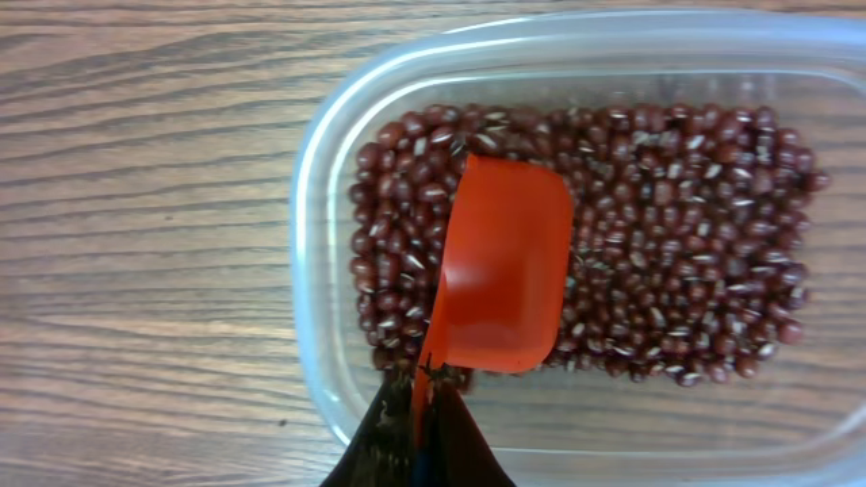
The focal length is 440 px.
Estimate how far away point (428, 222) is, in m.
0.140
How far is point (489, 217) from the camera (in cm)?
11.0
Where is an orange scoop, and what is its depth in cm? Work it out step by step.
Position in the image: (497, 309)
Opposite edges: (483, 369), (527, 164)
Size in the image = √((527 − 483)² + (369 − 164)²) = 210 px
Real size ≈ 5.7 cm
Distance = focal length × real size ÷ size in the image = 440 × 5.7 ÷ 210 = 11.9 cm
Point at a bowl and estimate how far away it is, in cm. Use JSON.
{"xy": [578, 426], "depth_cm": 18.5}
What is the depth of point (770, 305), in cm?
13.6
